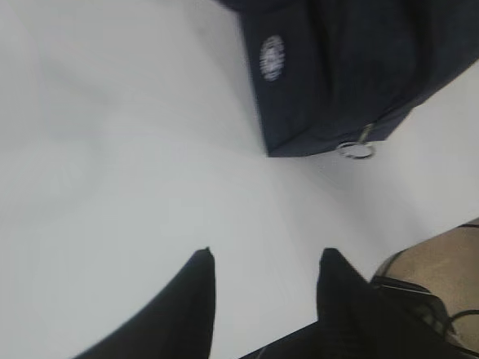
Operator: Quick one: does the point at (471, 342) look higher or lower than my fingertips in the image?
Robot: Lower.
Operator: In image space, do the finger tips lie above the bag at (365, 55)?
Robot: No.
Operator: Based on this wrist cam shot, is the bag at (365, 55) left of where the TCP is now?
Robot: No.
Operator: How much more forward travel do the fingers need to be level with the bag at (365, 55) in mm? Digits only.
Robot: 155
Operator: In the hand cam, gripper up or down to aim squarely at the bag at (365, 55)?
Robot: up
